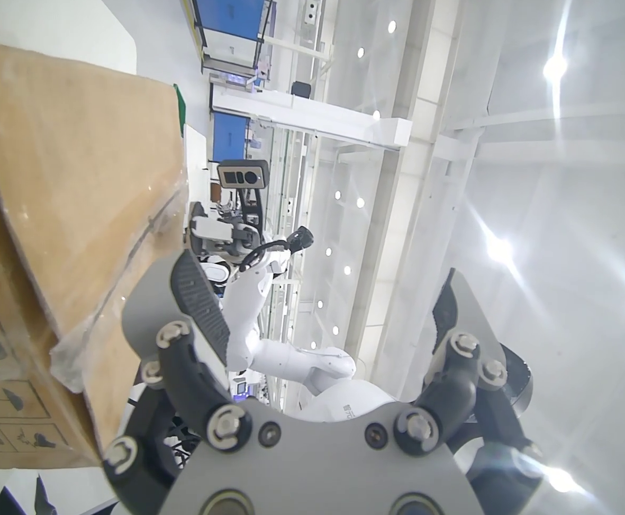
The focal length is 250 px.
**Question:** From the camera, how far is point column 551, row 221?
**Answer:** 3.28 meters

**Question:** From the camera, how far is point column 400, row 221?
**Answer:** 5.50 meters

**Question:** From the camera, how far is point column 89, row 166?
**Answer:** 0.13 meters

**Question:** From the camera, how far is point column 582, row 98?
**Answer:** 2.68 meters

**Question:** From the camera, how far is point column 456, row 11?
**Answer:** 4.10 meters

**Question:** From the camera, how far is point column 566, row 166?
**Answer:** 3.03 meters

